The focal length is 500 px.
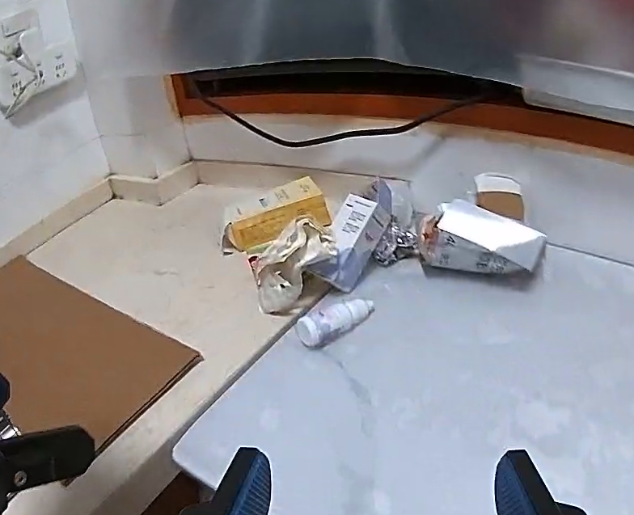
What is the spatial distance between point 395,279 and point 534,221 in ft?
0.552

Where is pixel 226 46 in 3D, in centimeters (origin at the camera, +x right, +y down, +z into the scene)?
(-10.9, -24.9, 54.0)

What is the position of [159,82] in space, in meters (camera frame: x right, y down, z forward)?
(-0.258, -0.290, 0.746)

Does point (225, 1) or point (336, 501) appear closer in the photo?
point (336, 501)

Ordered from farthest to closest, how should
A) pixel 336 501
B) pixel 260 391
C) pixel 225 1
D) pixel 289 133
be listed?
pixel 289 133
pixel 225 1
pixel 260 391
pixel 336 501

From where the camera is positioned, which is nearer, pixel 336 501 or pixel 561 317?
pixel 336 501

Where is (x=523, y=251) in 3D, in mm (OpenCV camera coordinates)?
(181, -9, 414)

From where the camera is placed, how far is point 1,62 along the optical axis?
2.122 ft

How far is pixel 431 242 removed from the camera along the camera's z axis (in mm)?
447

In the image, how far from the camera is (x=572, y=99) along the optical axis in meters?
0.377

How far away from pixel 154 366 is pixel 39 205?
20.78 inches

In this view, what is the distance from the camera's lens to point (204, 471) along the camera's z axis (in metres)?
0.322

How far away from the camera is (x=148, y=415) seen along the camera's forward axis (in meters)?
0.378

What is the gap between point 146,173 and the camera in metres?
0.803

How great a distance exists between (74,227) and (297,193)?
437 mm

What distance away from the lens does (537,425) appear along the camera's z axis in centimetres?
30.5

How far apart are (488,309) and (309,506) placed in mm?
237

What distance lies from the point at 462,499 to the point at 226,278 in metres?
0.354

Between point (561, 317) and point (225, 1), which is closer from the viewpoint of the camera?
point (561, 317)

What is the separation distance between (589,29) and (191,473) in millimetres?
473

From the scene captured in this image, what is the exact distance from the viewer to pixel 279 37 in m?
0.509

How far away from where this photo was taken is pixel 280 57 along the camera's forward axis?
52.1cm

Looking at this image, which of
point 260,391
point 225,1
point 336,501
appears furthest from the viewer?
point 225,1
